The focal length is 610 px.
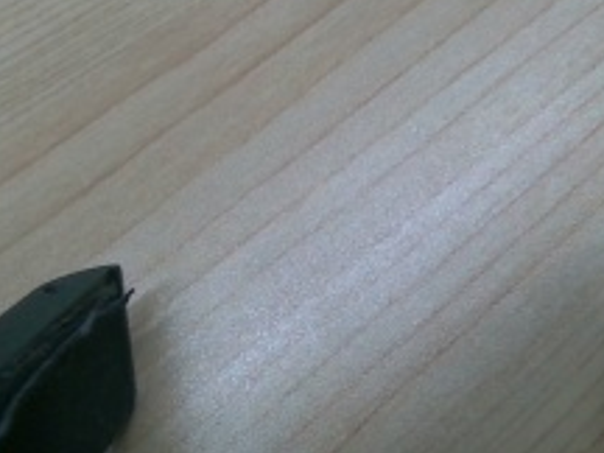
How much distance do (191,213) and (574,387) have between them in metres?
0.072

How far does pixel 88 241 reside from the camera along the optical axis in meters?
0.108

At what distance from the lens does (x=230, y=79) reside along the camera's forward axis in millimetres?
118

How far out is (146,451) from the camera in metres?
0.095

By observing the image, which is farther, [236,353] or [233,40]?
[233,40]

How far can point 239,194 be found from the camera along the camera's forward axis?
0.361ft

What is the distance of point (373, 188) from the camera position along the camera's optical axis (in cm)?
11.0

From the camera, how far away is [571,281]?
103 mm

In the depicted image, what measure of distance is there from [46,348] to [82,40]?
0.248 feet

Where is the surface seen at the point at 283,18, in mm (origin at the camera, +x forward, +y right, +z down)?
(123, -3, -42)

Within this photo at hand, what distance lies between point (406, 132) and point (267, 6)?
0.039 m

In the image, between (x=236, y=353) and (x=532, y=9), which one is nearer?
(x=236, y=353)

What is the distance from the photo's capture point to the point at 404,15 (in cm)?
12.3

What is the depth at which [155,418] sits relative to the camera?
0.318 feet

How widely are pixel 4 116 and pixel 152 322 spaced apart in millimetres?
50

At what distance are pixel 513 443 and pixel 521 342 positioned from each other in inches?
0.65

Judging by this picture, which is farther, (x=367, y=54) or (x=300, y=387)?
(x=367, y=54)

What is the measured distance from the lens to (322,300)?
0.103 m

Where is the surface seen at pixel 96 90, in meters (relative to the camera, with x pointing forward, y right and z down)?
(0.118, -0.039, -0.026)

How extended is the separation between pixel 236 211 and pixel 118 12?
49 mm

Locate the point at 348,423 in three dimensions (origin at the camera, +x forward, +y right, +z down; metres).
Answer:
(0.096, 0.008, 0.032)
